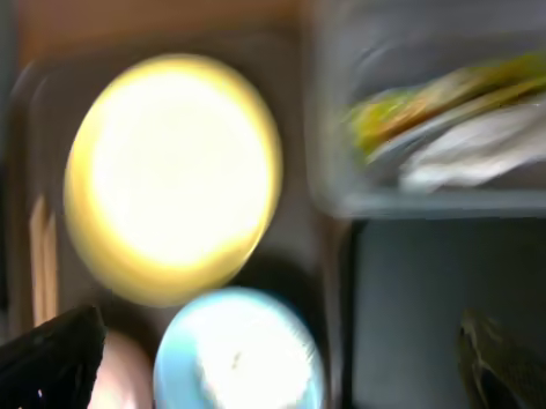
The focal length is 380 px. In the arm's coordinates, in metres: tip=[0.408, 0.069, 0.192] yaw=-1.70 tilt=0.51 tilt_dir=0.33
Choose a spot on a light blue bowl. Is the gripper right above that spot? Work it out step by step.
Light blue bowl: pixel (178, 389)
Where the gripper would land: (338, 251)
Error right in the picture ≈ -0.121 m
Error up in the picture ≈ -0.110 m
Picture right, in the arm's axes = (cos(yaw), sin(yaw)) = (cos(-1.70), sin(-1.70)) = (-0.129, -0.992)
Picture up, in the arm's axes = (-sin(yaw), cos(yaw)) = (0.992, -0.129)
Move = error right × picture right + error up × picture up = -0.121 × (-0.129, -0.992) + (-0.110) × (0.992, -0.129) = (-0.094, 0.134) m
Goal = tip + move = (0.408, 0.069) + (-0.094, 0.134) = (0.314, 0.203) m
Length of the move = √((-0.094)² + 0.134²) = 0.164 m
Lined up (within 0.02 m)? 0.164 ≥ 0.02, so no
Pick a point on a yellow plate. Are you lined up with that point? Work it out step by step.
Yellow plate: pixel (176, 164)
Where the gripper would land: (338, 251)
Error right in the picture ≈ -0.134 m
Error up in the picture ≈ 0.069 m
Picture right, in the arm's axes = (cos(yaw), sin(yaw)) = (cos(-1.70), sin(-1.70)) = (-0.129, -0.992)
Picture up, in the arm's axes = (-sin(yaw), cos(yaw)) = (0.992, -0.129)
Move = error right × picture right + error up × picture up = -0.134 × (-0.129, -0.992) + 0.069 × (0.992, -0.129) = (0.086, 0.124) m
Goal = tip + move = (0.408, 0.069) + (0.086, 0.124) = (0.494, 0.193) m
Length of the move = √(0.086² + 0.124²) = 0.151 m
Lined up (within 0.02 m)? 0.151 ≥ 0.02, so no
